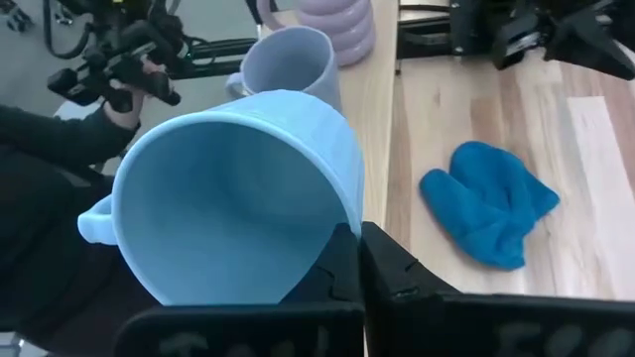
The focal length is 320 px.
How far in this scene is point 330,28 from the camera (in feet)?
1.14

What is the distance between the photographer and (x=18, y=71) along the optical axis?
205.6 cm

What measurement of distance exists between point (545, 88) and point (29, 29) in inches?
123.03

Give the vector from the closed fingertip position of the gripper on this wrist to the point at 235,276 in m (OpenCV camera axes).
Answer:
(-0.047, 0.024, 0.031)

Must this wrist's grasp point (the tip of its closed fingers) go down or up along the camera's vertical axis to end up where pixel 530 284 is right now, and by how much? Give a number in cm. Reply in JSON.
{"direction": "down", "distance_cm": 10.6}

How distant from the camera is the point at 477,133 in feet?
1.57

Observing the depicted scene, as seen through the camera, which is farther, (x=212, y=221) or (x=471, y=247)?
(x=471, y=247)

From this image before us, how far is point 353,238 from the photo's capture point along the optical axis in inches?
3.59

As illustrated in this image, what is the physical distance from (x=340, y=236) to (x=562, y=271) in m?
0.41

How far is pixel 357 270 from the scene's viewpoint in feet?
0.24

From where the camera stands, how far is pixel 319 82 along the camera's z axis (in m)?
0.27

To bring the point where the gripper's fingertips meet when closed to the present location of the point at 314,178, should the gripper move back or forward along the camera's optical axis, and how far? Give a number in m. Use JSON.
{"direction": "forward", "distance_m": 0.052}

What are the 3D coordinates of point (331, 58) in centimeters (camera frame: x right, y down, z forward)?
(1.2, -10.5, 27.7)

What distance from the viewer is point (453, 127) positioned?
1.620 feet

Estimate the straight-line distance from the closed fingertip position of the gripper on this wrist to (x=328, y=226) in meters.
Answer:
0.05

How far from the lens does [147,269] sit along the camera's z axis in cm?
11.5

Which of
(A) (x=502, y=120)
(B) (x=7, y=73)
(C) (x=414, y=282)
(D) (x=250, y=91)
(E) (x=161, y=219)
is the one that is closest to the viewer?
(C) (x=414, y=282)

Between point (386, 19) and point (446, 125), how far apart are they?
0.18m

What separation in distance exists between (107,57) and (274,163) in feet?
1.54

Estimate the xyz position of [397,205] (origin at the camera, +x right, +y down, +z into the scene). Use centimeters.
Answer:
(11.3, 3.7, 46.2)

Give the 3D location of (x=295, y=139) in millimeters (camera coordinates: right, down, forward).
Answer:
(-6, -11, 88)

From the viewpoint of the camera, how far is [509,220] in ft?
1.23

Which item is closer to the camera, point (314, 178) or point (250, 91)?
point (314, 178)

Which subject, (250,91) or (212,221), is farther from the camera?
(250,91)

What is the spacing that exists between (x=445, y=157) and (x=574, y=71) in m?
0.24

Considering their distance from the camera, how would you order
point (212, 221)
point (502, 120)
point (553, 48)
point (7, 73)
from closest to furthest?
point (212, 221) → point (553, 48) → point (502, 120) → point (7, 73)

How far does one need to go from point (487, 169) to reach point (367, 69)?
21.3cm
